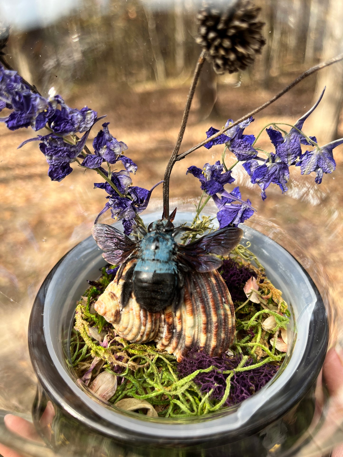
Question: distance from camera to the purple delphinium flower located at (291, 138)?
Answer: Around 13.0 cm.

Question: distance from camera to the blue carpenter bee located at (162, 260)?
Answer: Around 13.8 cm.

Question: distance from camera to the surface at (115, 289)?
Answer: Around 15.1 cm.

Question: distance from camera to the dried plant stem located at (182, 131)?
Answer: Around 12.2 cm.

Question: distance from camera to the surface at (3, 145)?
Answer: Around 18.4 cm.

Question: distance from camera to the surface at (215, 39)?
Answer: Around 10.3 cm.

